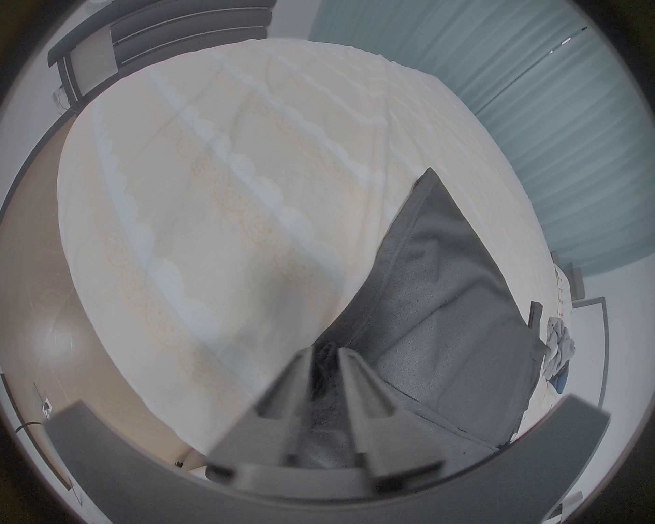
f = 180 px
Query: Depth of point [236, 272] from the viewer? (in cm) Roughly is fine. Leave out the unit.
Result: 9
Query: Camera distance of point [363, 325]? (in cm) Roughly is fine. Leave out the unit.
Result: 10
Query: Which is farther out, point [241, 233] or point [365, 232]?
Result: point [365, 232]
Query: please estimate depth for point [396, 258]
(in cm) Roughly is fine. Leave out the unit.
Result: 12
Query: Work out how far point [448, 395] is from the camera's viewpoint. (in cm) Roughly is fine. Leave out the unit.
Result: 11
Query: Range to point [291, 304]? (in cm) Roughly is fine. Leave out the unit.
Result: 10
